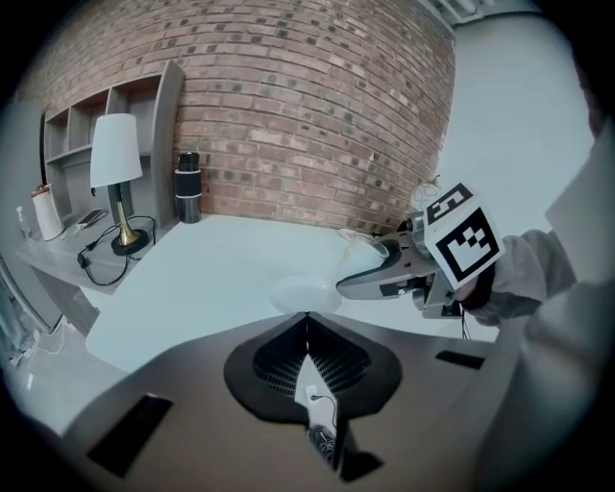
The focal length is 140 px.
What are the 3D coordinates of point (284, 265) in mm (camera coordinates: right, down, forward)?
(-61, 57, 394)

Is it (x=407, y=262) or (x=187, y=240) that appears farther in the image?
(x=187, y=240)

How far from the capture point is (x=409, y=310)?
0.338 m

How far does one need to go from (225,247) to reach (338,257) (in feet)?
1.230

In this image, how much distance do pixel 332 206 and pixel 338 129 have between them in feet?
1.118

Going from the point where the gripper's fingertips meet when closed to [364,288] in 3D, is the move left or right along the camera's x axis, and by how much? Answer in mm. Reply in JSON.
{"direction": "right", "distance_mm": 60}

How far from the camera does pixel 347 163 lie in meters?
0.582

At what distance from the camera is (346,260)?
18.5 cm

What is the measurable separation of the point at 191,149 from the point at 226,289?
547 millimetres

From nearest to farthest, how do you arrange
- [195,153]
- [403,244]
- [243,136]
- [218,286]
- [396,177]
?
[403,244] < [218,286] < [195,153] < [243,136] < [396,177]

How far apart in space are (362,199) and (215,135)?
0.705 m

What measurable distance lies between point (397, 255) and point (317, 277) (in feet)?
0.757

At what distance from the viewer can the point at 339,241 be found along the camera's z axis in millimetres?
628

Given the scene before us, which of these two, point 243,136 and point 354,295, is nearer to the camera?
point 354,295

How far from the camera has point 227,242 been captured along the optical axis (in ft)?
1.369

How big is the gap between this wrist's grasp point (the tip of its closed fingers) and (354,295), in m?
0.081

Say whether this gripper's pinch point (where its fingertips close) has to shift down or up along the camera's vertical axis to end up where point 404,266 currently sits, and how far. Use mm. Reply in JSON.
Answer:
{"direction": "up", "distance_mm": 30}

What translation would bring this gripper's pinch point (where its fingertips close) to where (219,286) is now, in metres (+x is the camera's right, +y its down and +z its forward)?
(-0.193, 0.036, 0.164)

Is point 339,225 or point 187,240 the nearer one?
point 187,240

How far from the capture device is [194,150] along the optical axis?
41.0 centimetres

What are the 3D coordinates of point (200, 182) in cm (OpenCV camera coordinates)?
(-37.8, -22.4, 42.3)

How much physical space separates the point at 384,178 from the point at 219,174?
2.512ft

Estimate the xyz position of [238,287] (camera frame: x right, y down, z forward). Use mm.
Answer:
(-146, 92, 288)

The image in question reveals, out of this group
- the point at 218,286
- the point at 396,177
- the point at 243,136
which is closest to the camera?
the point at 218,286

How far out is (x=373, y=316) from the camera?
30.1 cm

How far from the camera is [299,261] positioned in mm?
428

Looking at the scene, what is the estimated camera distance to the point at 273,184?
0.563m
